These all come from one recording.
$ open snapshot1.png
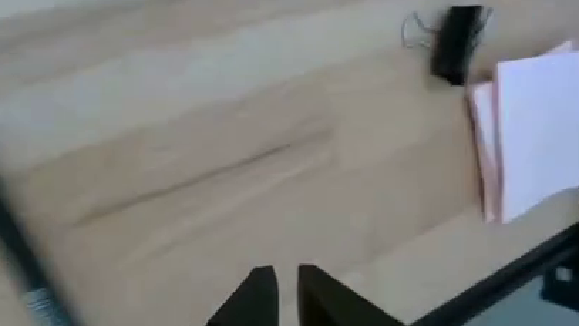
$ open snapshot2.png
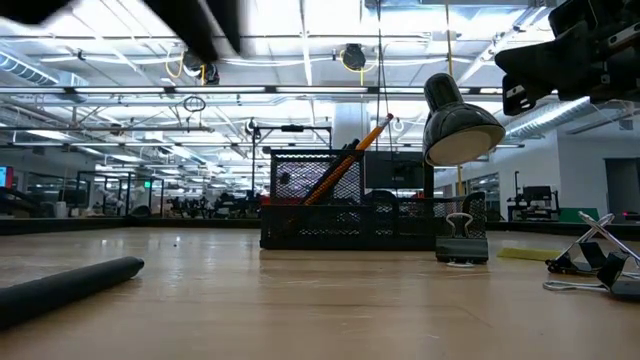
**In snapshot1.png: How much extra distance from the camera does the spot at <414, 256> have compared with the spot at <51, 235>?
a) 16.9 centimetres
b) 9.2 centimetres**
b

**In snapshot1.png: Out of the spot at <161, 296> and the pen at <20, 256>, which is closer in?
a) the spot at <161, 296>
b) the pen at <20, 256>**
b

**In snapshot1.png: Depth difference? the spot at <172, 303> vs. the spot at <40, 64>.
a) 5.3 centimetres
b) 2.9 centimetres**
b

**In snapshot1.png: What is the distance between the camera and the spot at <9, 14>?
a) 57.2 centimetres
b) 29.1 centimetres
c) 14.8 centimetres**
c

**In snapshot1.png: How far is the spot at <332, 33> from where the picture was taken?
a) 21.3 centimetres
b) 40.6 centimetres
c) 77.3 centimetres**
a

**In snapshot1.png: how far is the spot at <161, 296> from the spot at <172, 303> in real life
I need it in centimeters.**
0.6 centimetres

